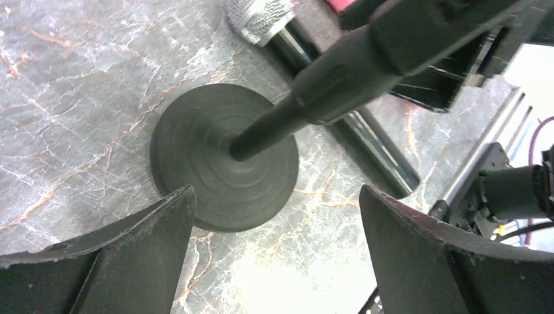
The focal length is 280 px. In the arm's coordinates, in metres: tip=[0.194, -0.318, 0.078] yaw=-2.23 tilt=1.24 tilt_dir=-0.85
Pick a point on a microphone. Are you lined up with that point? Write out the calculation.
Microphone: pixel (262, 19)
Spot straight below the gripper: (242, 205)
Offset right in the picture ~ 0.001 m
Offset up in the picture ~ 0.134 m
Picture right, in the arm's axes = (cos(yaw), sin(yaw)) = (cos(-2.23), sin(-2.23)) = (-0.612, -0.790)
Picture up, in the arm's axes = (-sin(yaw), cos(yaw)) = (0.790, -0.612)
Move = offset right * picture right + offset up * picture up = 0.001 * (-0.612, -0.790) + 0.134 * (0.790, -0.612) = (0.105, -0.083) m
Target = tip + move = (0.194, -0.318) + (0.105, -0.083) = (0.299, -0.401) m
Distance to move = sqrt(0.105**2 + (-0.083)**2) = 0.134 m
Lined up (within 0.02 m)? 0.134 >= 0.02, so no
